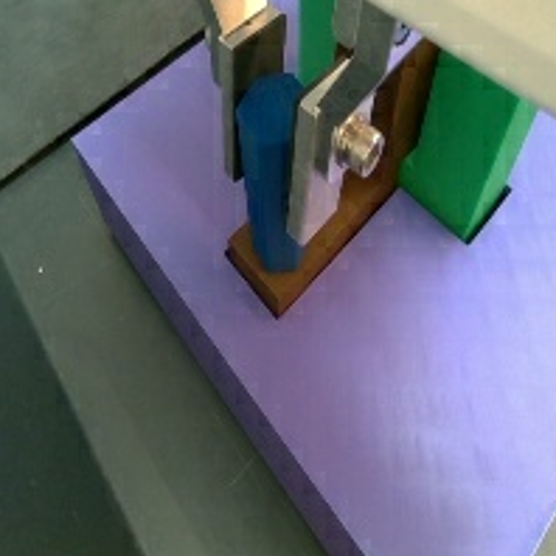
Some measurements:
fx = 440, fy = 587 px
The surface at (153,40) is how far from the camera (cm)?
Approximately 31.8 centimeters.
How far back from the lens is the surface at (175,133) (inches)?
Approximately 8.6 inches.
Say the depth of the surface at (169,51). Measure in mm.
Approximately 326 millimeters.
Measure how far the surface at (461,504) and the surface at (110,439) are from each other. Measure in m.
Approximately 0.154 meters.
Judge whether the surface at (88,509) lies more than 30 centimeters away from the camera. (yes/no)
No.
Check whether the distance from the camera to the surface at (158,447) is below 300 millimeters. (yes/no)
Yes.
